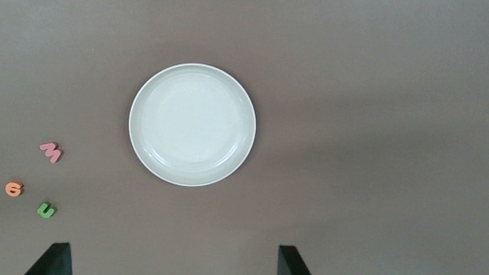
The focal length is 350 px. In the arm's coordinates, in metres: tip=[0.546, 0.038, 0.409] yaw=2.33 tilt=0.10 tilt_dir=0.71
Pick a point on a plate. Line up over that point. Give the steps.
Plate: at (191, 123)
Going straight down, the gripper lands at: (192, 108)
Gap right in the picture ~ -0.002 m
Gap up in the picture ~ -0.026 m
Picture right, in the arm's axes = (cos(yaw), sin(yaw)) = (cos(2.33), sin(2.33)) = (-0.688, 0.725)
Picture up, in the arm's axes = (-sin(yaw), cos(yaw)) = (-0.725, -0.688)
Move = gap right * picture right + gap up * picture up = -0.002 * (-0.688, 0.725) + (-0.026) * (-0.725, -0.688) = (0.020, 0.016) m
New position = tip + move = (0.546, 0.038) + (0.020, 0.016) = (0.566, 0.054) m
Distance to move = sqrt(0.020**2 + 0.016**2) = 0.026 m
Lined up already (within 0.02 m)? 0.026 >= 0.02, so no
